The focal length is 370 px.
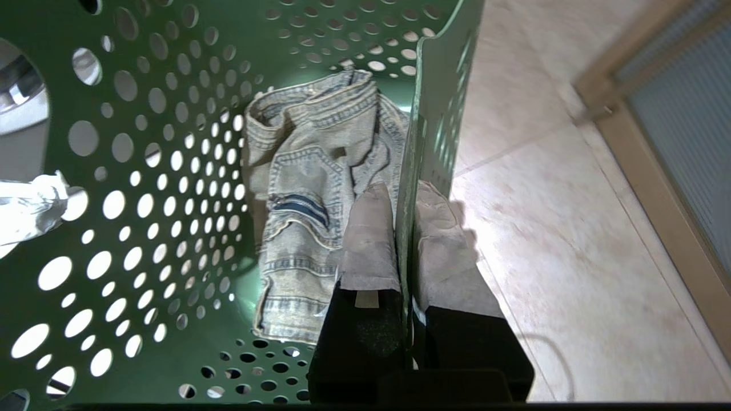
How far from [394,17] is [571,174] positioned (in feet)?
2.334

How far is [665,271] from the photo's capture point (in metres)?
0.808

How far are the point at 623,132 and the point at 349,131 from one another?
73.6cm

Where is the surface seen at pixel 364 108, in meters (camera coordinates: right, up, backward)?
(0.001, 0.102, -0.368)

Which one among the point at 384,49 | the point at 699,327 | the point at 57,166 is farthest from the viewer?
the point at 699,327

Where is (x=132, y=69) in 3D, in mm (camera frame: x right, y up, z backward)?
(-138, 84, -215)

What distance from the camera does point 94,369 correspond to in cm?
21.2

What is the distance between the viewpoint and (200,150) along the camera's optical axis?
0.932 feet

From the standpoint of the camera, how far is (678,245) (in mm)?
808

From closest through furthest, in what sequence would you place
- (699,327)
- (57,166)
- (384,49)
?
(57,166)
(384,49)
(699,327)

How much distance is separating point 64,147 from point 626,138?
38.30 inches

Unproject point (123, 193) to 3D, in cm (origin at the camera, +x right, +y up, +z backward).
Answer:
(-14.6, 0.9, -21.9)

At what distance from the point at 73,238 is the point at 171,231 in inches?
2.87

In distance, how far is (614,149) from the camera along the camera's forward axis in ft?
2.698

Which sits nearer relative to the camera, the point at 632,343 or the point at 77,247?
the point at 77,247

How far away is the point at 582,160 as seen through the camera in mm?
852

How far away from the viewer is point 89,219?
0.199 metres

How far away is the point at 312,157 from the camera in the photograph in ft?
1.253

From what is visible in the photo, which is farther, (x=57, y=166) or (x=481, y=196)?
(x=481, y=196)

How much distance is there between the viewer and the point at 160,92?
23.7cm

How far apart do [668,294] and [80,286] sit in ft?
3.447

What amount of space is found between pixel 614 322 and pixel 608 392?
15.5cm

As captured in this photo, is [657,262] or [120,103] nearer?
[120,103]
